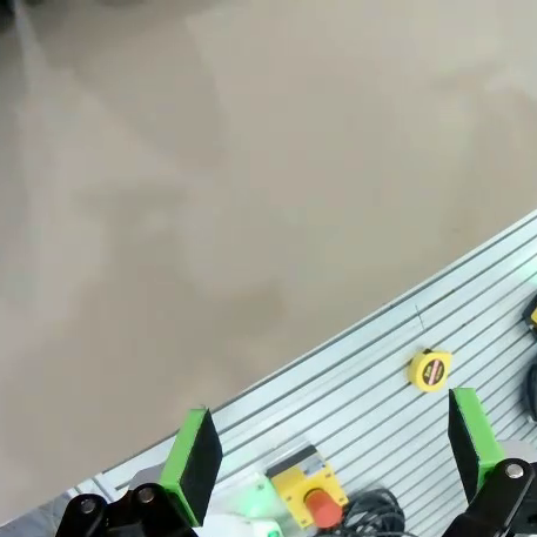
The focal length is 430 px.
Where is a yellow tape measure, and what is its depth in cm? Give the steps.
Location: (431, 364)
Edges: (425, 390), (432, 352)
Apparent size = sqrt((432 - 425)**2 + (390 - 352)**2) = 39 px
Actual size ~ 5.6 cm
Distance from the camera = focal length * actual size / apparent size = 430 * 5.6 / 39 = 61.7 cm
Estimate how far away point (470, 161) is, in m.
0.41
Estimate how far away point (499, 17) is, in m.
0.41
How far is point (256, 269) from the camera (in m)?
0.34
